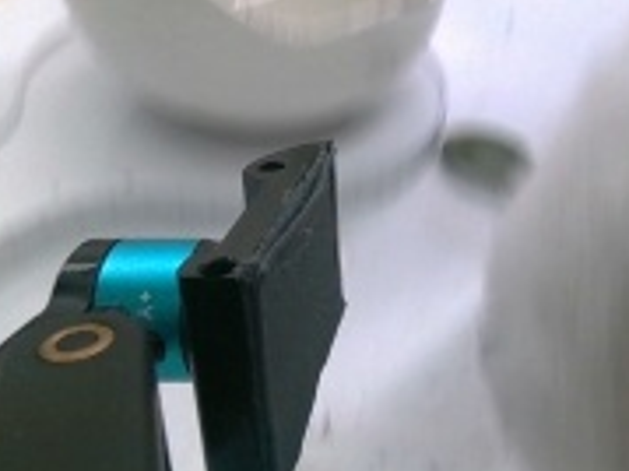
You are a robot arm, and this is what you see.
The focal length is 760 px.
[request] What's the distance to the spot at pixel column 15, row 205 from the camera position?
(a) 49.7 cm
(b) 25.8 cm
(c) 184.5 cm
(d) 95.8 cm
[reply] (b)
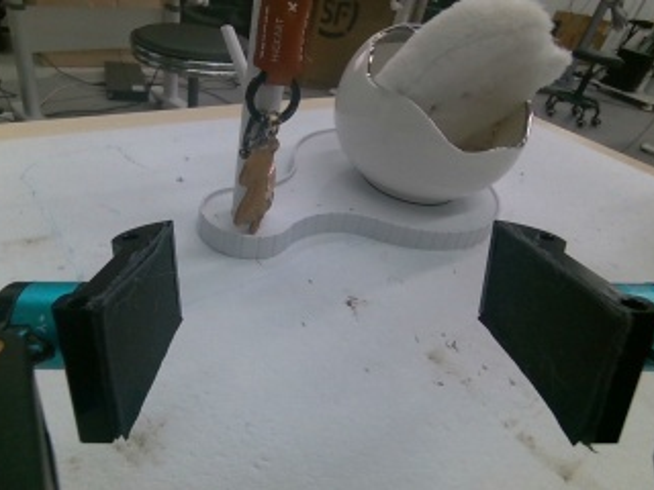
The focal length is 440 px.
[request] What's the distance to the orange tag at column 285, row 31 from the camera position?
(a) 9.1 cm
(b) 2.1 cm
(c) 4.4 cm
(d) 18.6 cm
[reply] (d)
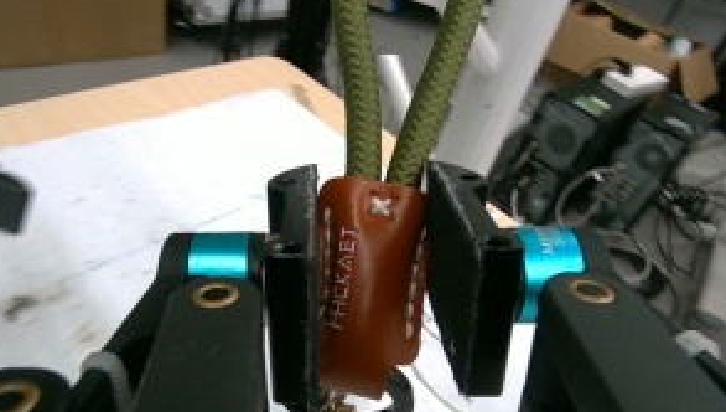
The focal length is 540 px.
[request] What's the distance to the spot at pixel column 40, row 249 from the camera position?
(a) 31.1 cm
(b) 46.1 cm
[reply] (a)
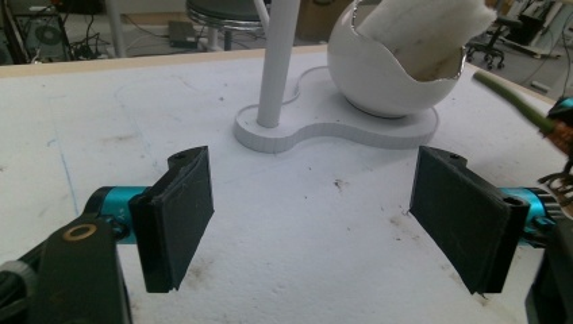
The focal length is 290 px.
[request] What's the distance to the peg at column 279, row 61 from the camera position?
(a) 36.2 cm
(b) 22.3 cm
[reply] (b)
